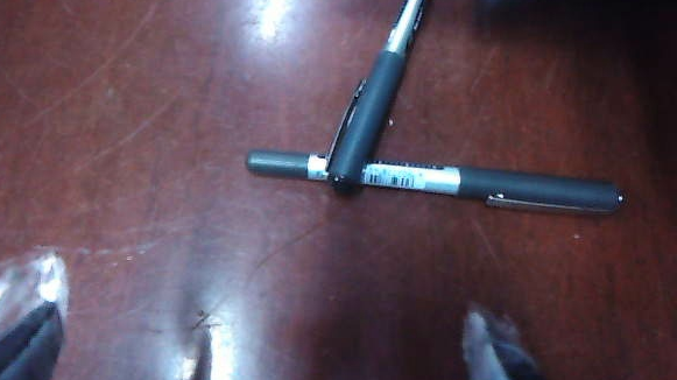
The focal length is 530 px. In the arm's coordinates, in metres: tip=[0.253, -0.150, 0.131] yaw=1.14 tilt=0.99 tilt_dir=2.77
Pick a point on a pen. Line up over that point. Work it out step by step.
Pen: pixel (362, 126)
Spot straight below the gripper: (306, 358)
Error right in the image ≈ 0.020 m
Error up in the image ≈ 0.076 m
Image right, in the arm's axes = (cos(yaw), sin(yaw)) = (cos(1.14), sin(1.14)) = (0.418, 0.909)
Image up, in the arm's axes = (-sin(yaw), cos(yaw)) = (-0.909, 0.418)
Move = error right · image right + error up · image up = 0.020 · (0.418, 0.909) + 0.076 · (-0.909, 0.418) = (-0.061, 0.050) m
New position = tip + move = (0.253, -0.150) + (-0.061, 0.050) = (0.192, -0.100) m
Length of the move = √((-0.061)² + 0.050²) = 0.079 m
Already lined up (within 0.02 m)? 0.079 ≥ 0.02, so no
